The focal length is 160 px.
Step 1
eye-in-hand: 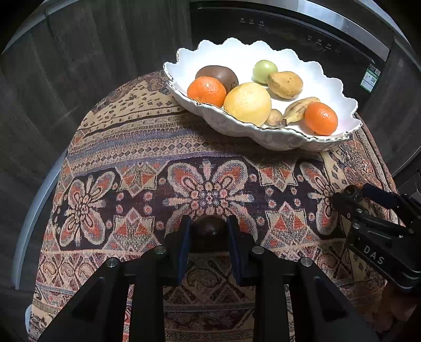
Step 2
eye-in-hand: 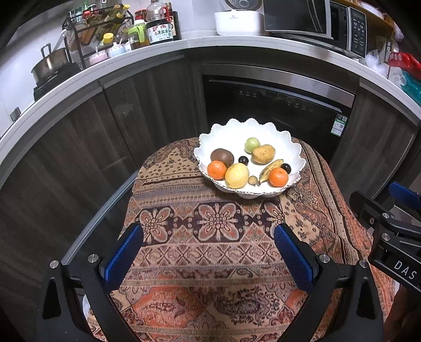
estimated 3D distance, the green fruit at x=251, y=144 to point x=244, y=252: 29 cm.
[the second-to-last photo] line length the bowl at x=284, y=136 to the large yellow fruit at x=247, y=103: 6 cm.
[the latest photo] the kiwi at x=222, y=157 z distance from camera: 40 cm.
